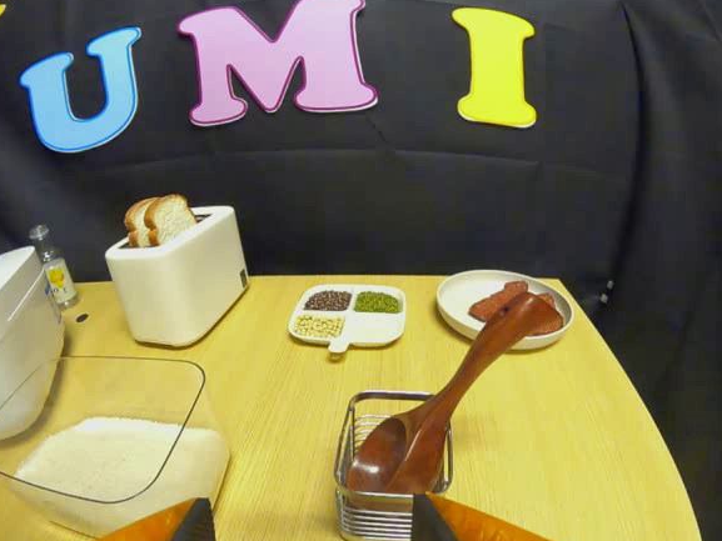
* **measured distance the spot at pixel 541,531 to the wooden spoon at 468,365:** 17.6 centimetres
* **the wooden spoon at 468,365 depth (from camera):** 25.5 centimetres
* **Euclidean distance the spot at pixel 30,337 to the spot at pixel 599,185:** 106.2 centimetres
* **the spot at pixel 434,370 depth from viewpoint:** 44.9 centimetres
